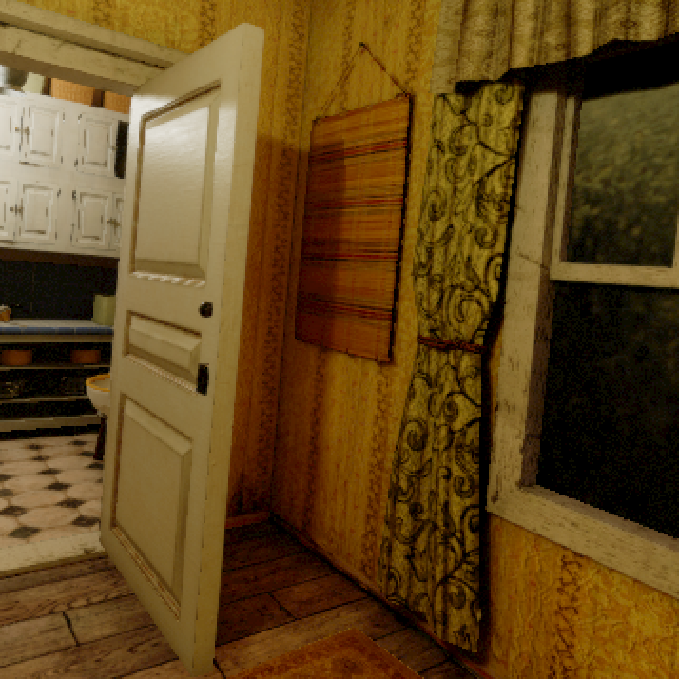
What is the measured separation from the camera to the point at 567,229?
1986 mm

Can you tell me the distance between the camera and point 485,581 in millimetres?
2177

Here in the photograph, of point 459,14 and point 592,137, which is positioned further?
point 459,14

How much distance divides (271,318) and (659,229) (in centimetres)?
200

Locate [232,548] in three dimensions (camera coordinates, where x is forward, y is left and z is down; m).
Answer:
(3.06, 0.51, 1.00)

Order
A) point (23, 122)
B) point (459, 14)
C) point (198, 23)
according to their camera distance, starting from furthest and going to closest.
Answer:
point (23, 122) > point (198, 23) > point (459, 14)

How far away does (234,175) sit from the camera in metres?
1.90

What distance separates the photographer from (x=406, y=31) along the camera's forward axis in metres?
2.51

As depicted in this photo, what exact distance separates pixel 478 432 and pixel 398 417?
0.52 m

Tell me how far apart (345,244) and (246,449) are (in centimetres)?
123

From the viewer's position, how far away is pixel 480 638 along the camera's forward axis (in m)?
2.20

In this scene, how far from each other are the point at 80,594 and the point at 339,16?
2.84 m

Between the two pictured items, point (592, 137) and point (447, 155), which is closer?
point (592, 137)

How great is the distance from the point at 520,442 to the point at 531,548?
34 cm

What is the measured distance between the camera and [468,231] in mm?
2056

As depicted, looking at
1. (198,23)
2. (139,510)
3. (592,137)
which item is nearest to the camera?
(592,137)

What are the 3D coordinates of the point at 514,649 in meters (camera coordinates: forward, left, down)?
(2.08, -0.59, 1.02)

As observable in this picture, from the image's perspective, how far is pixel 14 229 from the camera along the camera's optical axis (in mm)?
4369

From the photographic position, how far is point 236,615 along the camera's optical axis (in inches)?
98.3

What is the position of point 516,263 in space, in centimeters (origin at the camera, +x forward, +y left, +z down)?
(202, -60, -26)

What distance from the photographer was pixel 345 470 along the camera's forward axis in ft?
9.36

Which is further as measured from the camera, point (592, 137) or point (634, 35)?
point (592, 137)

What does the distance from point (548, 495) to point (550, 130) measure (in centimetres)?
120
